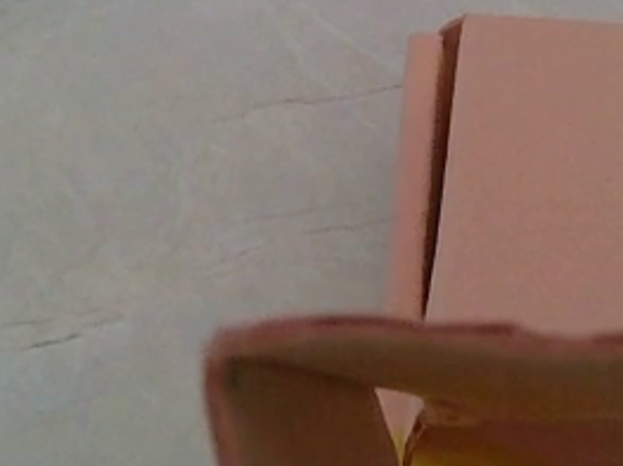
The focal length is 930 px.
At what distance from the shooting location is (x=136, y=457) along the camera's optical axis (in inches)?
6.32

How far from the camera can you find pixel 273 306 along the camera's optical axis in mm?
173

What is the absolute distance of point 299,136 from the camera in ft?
0.630

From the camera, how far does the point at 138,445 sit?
0.530 feet

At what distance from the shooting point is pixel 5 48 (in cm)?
20.4

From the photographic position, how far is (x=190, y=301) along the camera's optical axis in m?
0.174

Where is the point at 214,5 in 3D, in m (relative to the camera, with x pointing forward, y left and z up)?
(0.210, 0.022, 0.052)

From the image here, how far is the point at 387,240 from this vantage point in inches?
7.09

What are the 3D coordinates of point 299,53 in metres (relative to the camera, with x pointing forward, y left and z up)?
(0.203, 0.002, 0.040)

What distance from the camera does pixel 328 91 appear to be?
0.650 feet

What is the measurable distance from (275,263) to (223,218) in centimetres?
1.4

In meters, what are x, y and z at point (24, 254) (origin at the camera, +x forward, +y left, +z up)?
(0.179, 0.053, -0.003)

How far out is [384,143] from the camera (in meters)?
0.191
